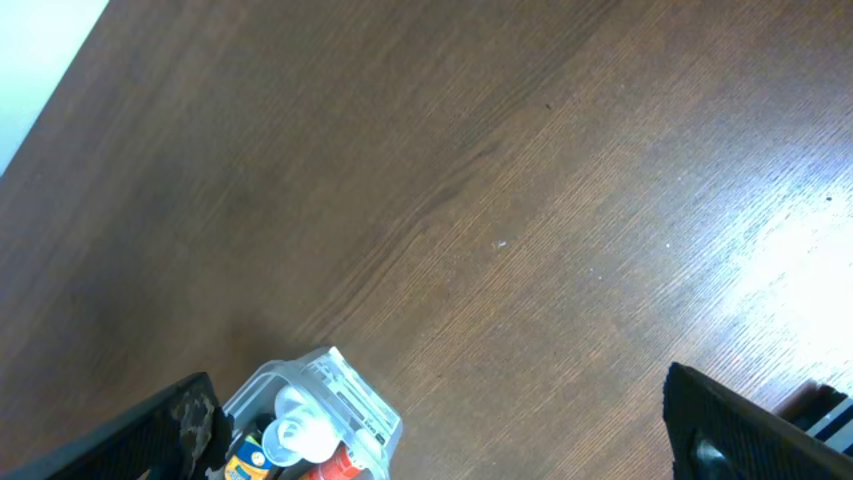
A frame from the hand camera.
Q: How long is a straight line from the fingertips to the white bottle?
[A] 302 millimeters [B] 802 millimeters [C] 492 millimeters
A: A
